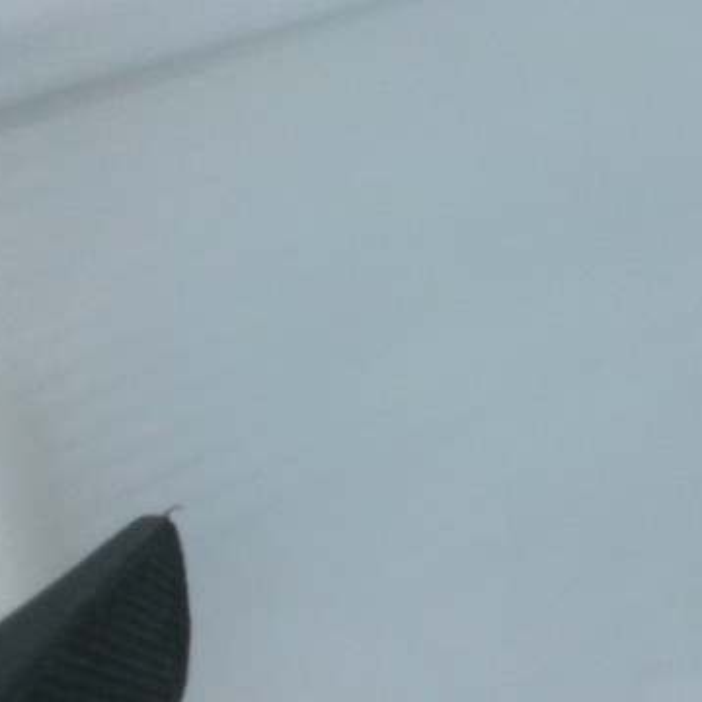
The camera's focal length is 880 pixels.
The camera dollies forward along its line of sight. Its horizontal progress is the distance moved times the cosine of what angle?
71°
